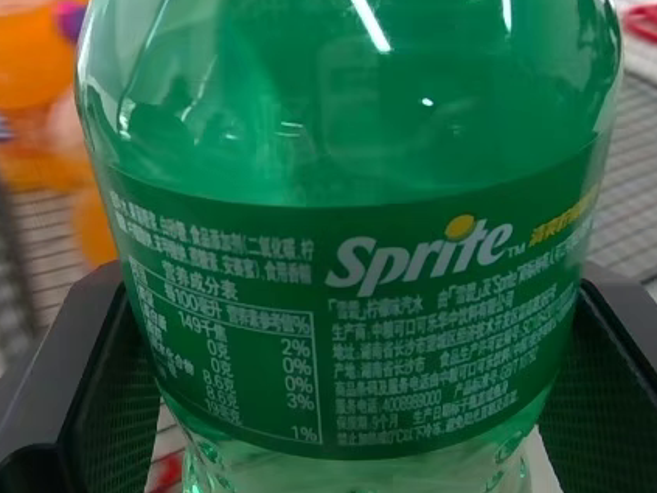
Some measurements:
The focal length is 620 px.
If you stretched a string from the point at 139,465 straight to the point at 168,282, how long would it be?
3.0 cm
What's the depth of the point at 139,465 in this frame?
7.6 cm
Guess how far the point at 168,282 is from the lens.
6.0 cm
